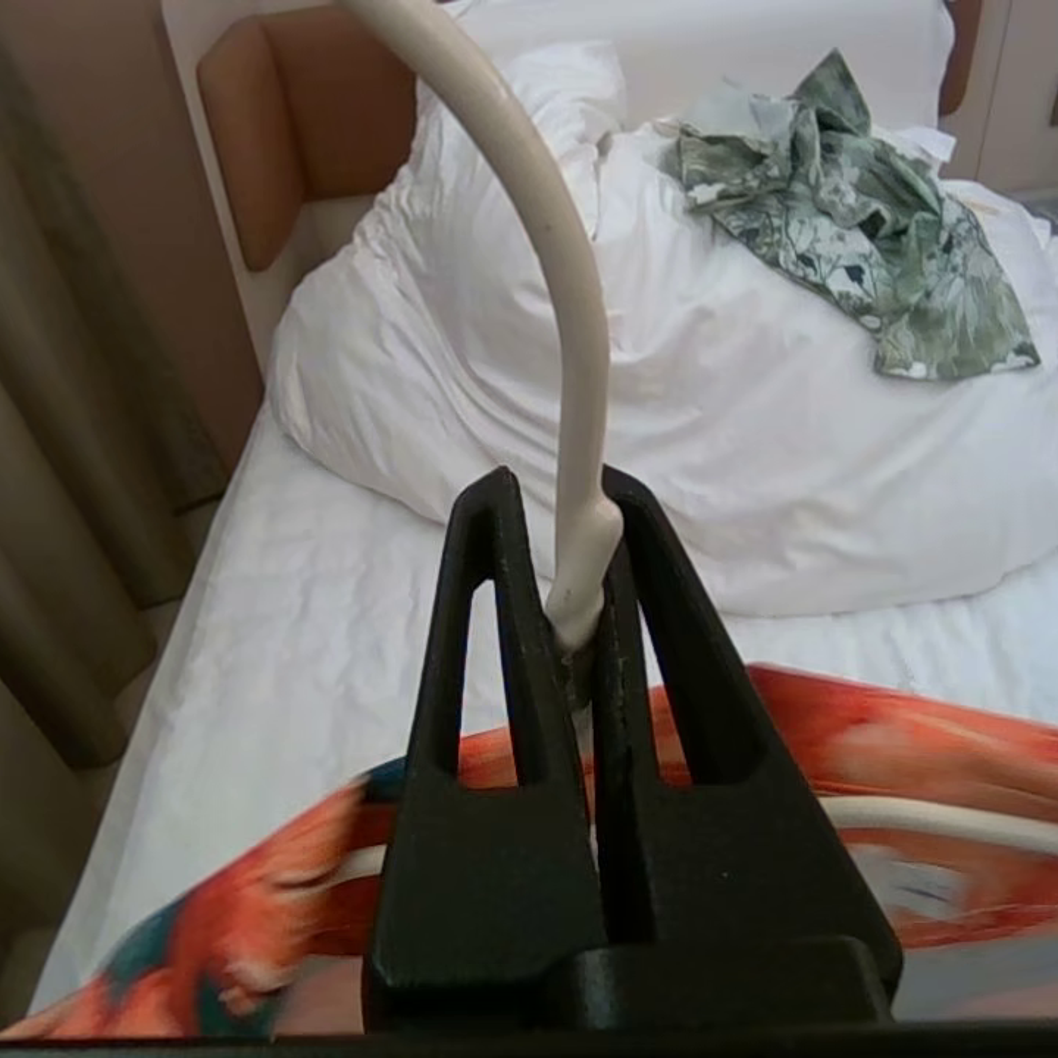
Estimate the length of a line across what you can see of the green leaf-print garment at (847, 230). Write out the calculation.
Real size ≈ 38.5 cm
Edge pixels: (730, 88), (968, 377)
Size in the image = √((968 − 730)² + (377 − 88)²) = 374 px
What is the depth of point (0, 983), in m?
1.33
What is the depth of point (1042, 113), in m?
1.69
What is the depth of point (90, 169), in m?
1.77
